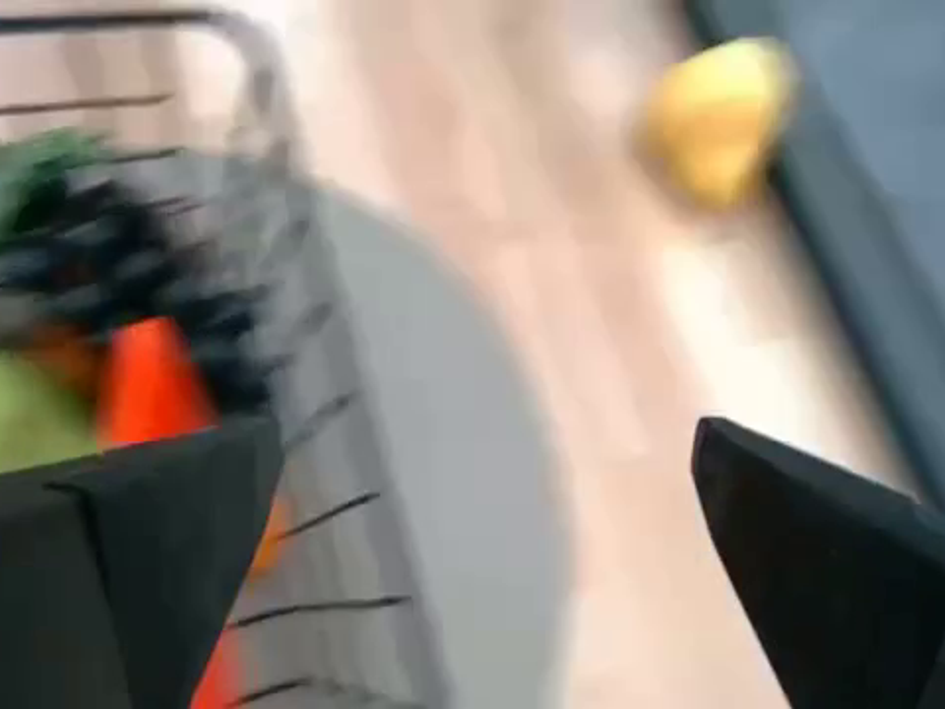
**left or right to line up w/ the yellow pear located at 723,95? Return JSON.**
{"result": "right"}

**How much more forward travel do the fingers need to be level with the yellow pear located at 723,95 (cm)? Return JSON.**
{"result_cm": 28.9}

